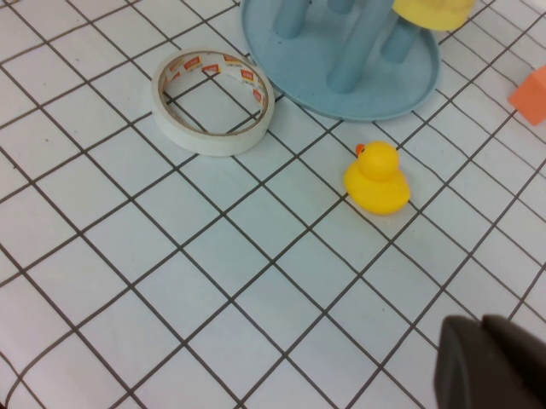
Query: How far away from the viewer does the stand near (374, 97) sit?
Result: 17.1 inches.
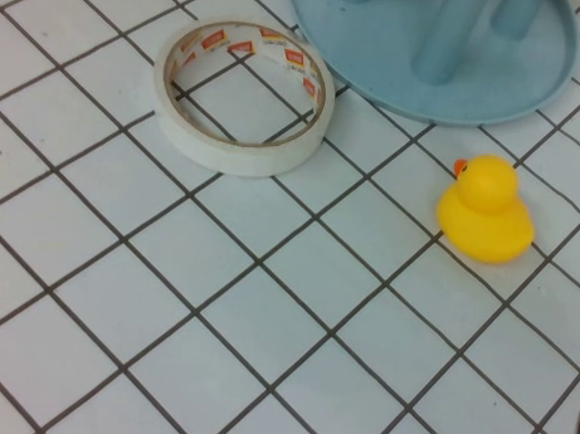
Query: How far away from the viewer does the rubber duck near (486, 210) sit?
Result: 14.2 inches.
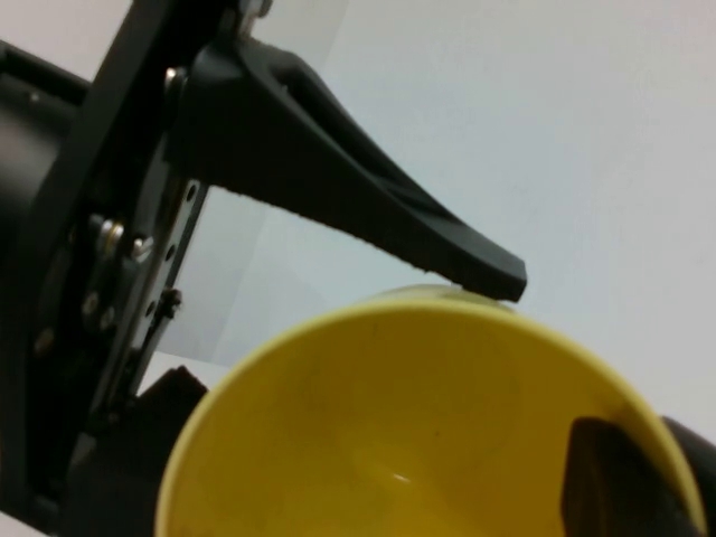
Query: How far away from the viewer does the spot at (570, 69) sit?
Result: 24.7 inches.
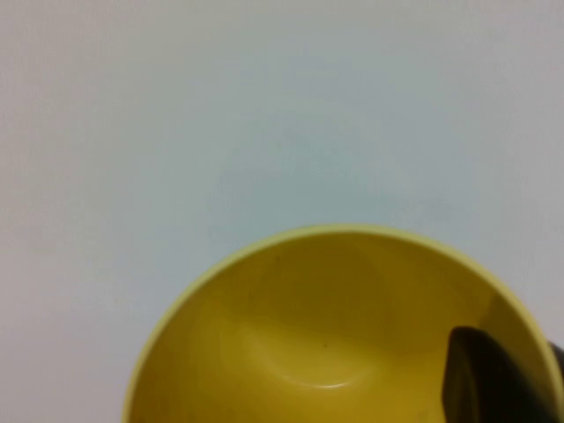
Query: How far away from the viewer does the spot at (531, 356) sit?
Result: 3.9 inches.
